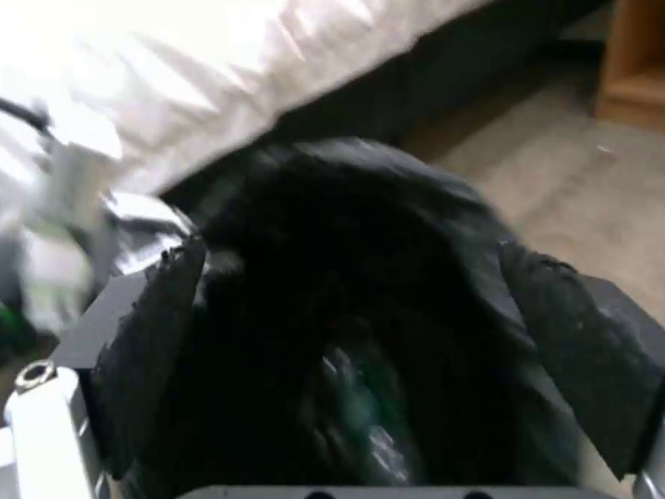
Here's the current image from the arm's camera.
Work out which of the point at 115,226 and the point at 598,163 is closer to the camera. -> That's the point at 115,226.
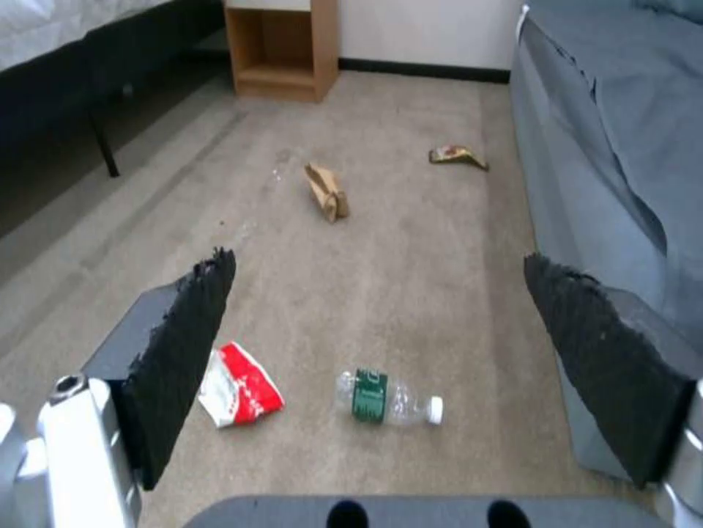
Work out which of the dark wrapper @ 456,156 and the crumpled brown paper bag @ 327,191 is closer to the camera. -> That's the crumpled brown paper bag.
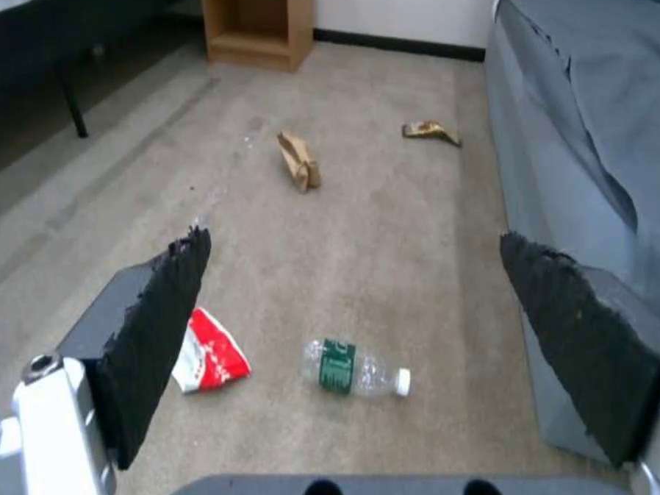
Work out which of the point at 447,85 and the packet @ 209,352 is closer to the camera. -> That's the packet @ 209,352.
